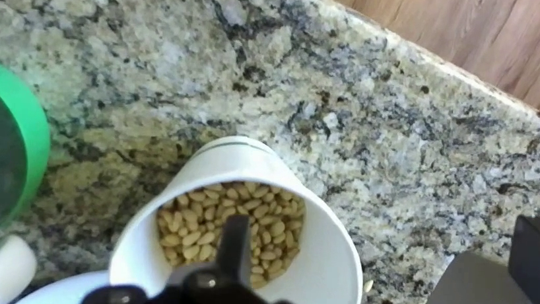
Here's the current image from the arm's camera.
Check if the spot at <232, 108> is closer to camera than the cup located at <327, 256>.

No.

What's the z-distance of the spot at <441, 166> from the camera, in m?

Somewhere near 0.284 meters.

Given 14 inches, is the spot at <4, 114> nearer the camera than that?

Yes.

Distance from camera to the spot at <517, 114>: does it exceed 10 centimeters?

Yes.

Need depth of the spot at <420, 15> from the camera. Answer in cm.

I'd estimate 114.1 centimeters.

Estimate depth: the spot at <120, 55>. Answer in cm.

Its depth is about 25.3 centimeters.

